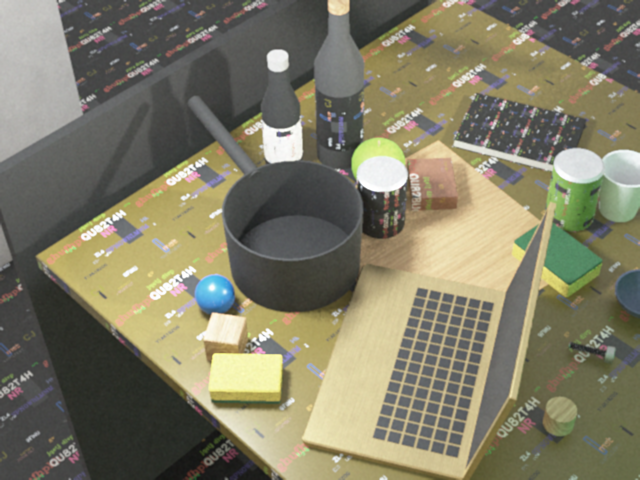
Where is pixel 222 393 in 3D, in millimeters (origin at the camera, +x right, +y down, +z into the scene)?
(-129, 203, 1433)

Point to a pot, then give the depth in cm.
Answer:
[288, 228], 166.2 cm

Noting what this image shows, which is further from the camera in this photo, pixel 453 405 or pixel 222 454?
pixel 222 454

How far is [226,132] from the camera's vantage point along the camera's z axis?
64.13 inches

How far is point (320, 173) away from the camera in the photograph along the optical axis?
63.29 inches

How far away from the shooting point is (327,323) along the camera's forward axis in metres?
1.539

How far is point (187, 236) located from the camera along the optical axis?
1.661 metres

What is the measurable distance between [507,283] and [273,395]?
15.50 inches

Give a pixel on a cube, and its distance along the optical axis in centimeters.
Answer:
(225, 335), 146.8 centimeters

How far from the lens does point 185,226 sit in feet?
5.498

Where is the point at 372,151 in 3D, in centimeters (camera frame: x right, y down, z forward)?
(8.1, -13.6, 167.2)

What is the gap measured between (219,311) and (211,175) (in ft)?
1.004

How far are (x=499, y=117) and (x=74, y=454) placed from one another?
122.7cm

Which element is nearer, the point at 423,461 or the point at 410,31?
the point at 423,461

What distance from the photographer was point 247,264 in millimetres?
1508

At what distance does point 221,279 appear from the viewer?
152.9 centimetres

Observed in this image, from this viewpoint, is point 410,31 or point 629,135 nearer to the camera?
point 629,135

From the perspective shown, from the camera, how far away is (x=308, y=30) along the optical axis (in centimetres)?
191.7

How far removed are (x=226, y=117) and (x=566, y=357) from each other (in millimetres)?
735
